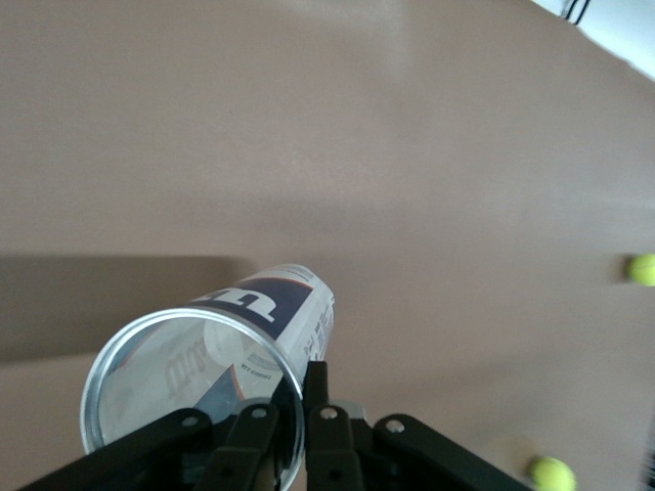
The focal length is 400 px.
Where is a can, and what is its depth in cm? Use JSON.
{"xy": [219, 352], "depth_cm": 21.6}
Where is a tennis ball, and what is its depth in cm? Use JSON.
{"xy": [551, 475], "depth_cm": 70.0}
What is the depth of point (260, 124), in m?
0.36
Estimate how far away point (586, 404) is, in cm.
81.4
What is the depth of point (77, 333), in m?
0.30
